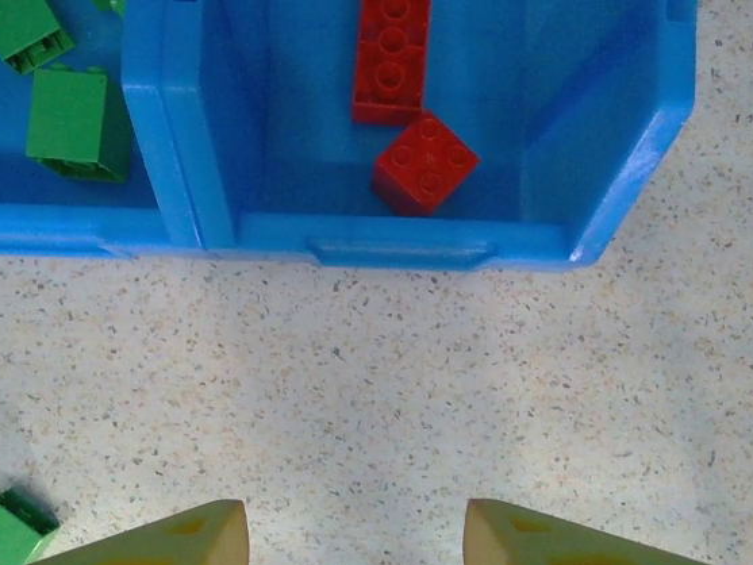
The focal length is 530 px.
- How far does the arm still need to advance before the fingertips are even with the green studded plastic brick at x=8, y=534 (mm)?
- Approx. 104 millimeters
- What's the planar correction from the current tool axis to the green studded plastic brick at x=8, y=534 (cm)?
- Left 15.7 centimeters; down 11.8 centimeters
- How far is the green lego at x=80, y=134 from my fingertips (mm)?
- Approx. 212 millimeters
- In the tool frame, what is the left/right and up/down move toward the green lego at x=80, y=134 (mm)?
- Left 117 millimeters; up 48 millimeters
